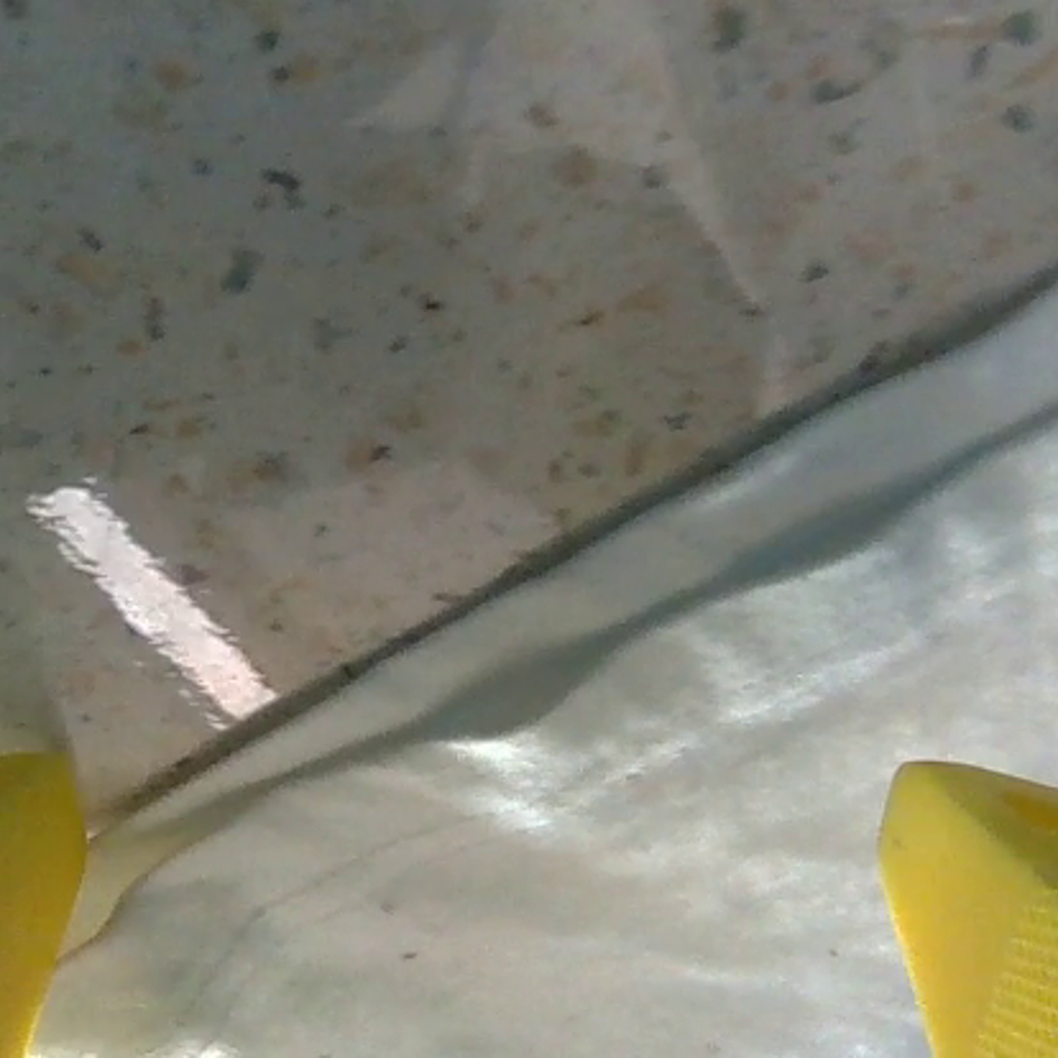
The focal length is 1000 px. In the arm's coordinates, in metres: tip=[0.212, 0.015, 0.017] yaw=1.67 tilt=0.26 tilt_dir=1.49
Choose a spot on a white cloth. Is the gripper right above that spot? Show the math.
White cloth: at (581, 826)
Going straight down, the gripper lands at: (454, 731)
Gap right in the picture: about 0.014 m
Gap up in the picture: about -0.019 m
Picture right, in the arm's axes = (cos(yaw), sin(yaw)) = (cos(1.67), sin(1.67)) = (-0.099, 0.995)
Picture up, in the arm's axes = (-sin(yaw), cos(yaw)) = (-0.995, -0.099)
Move = gap right * picture right + gap up * picture up = 0.014 * (-0.099, 0.995) + (-0.019) * (-0.995, -0.099) = (0.018, 0.016) m
New position = tip + move = (0.212, 0.015) + (0.018, 0.016) = (0.230, 0.031) m
Distance to move = sqrt(0.018^2 + 0.016^2) = 0.024 m
Lined up (within 0.02 m)? 0.024 >= 0.02, so no
